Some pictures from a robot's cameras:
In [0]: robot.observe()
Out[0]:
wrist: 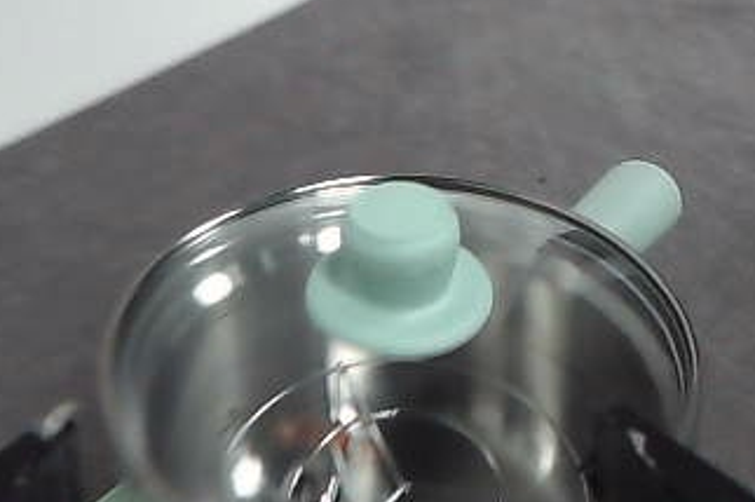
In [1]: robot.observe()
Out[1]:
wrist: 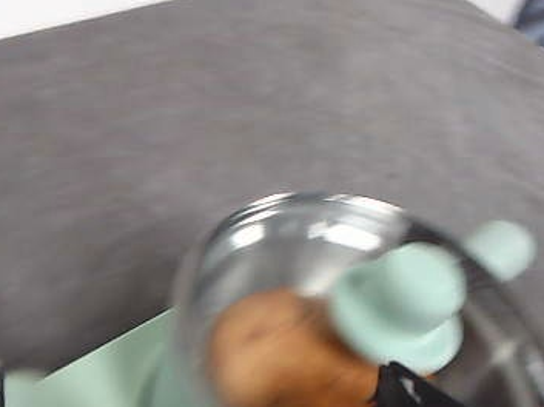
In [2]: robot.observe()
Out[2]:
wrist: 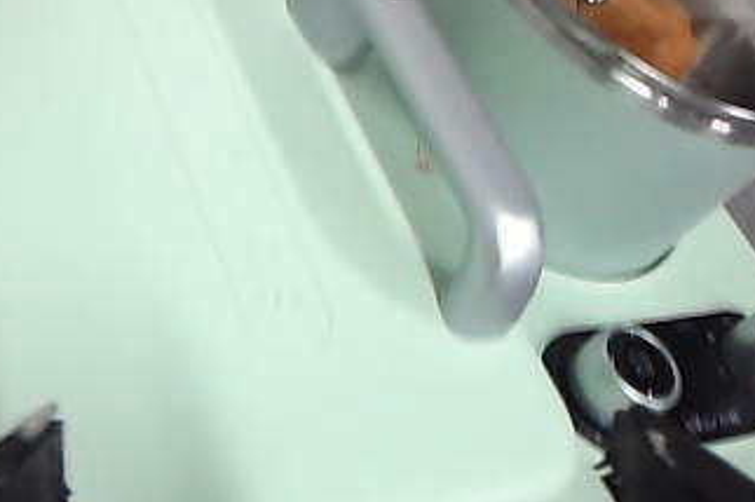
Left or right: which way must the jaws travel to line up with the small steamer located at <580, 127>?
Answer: Right
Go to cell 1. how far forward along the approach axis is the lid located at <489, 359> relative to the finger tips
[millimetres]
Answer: Around 167mm
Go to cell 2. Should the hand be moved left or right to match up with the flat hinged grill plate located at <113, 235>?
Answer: Left
